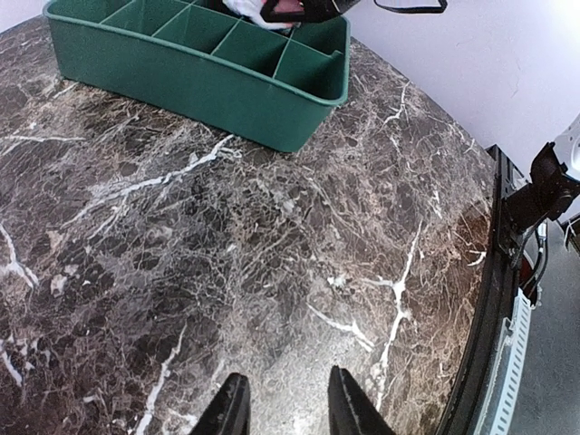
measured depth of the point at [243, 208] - 26.3 centimeters
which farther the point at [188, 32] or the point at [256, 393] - the point at [188, 32]
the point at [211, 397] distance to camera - 18.4 centimeters
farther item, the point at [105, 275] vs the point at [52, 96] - the point at [52, 96]
